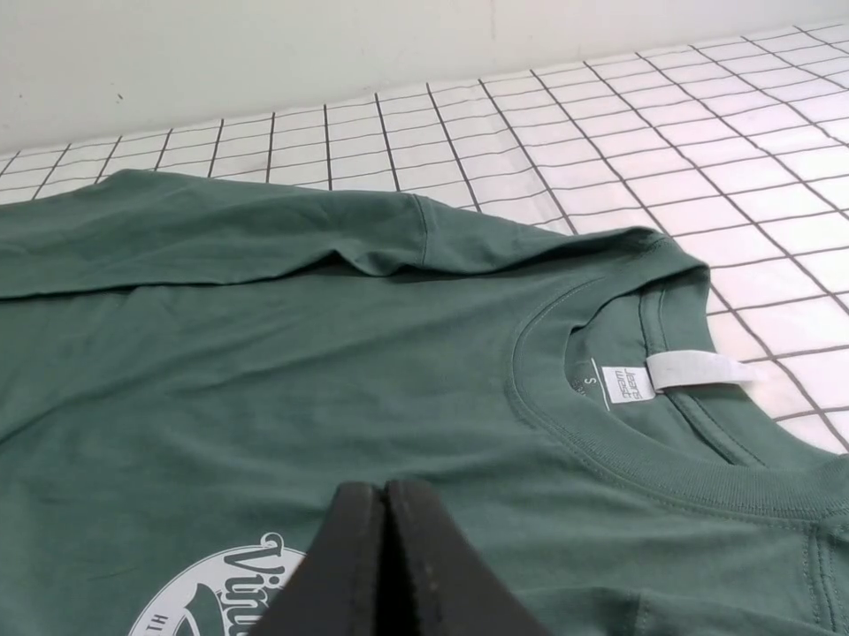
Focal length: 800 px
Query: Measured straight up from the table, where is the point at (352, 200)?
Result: 0.9 inches
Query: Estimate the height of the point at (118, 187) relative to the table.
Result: 0.6 inches
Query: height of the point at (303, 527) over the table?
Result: 0.0 inches
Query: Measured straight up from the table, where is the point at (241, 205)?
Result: 1.0 inches
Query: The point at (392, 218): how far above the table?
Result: 0.7 inches
